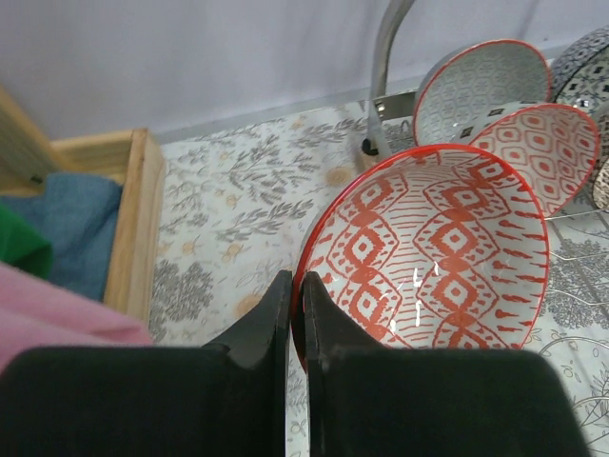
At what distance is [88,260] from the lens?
31.8cm

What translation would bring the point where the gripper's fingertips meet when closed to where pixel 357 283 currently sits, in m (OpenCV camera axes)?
(0.028, 0.005, 0.025)

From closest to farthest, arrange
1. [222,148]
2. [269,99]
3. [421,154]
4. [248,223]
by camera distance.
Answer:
[421,154], [248,223], [222,148], [269,99]

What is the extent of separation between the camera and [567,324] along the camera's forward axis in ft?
0.99

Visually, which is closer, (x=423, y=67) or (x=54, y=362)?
(x=54, y=362)

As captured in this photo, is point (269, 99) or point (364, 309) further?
point (269, 99)

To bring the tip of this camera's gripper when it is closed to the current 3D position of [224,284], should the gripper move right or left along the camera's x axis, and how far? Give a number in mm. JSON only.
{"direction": "left", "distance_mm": 74}

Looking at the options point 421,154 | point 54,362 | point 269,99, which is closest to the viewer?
point 54,362

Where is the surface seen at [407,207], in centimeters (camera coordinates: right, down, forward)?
(4.6, -1.2, 17.0)

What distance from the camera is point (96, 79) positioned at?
1.327ft

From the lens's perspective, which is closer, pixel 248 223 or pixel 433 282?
pixel 433 282

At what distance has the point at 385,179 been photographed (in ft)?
0.52

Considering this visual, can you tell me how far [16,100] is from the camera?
39.7 cm

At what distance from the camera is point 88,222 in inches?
12.65

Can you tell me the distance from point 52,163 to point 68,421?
43.9 cm

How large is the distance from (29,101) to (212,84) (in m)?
0.20

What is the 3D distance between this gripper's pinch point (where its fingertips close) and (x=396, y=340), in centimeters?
6.4

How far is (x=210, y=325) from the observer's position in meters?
0.33

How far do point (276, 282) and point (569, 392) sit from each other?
0.28 m

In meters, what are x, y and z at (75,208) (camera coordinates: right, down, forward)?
(-0.201, -0.022, 0.318)

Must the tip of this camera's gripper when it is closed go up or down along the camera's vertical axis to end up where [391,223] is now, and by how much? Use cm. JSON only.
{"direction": "up", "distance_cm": 2.3}

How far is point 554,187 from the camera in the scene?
29.8cm

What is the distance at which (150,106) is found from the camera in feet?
1.47

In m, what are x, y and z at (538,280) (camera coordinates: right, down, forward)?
(0.102, 0.021, 0.161)

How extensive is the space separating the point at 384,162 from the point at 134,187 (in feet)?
0.96

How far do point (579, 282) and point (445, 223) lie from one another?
232 millimetres

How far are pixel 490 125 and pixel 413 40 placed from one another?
282 mm
